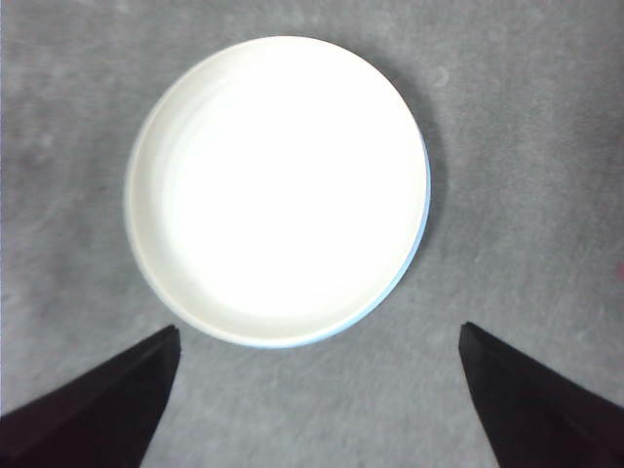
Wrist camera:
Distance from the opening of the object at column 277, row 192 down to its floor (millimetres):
22 mm
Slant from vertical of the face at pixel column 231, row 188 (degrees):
86 degrees
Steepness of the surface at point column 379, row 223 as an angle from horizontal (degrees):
20 degrees
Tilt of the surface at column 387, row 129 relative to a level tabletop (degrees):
41 degrees
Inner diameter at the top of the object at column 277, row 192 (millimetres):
208 mm
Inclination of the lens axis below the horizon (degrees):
71 degrees
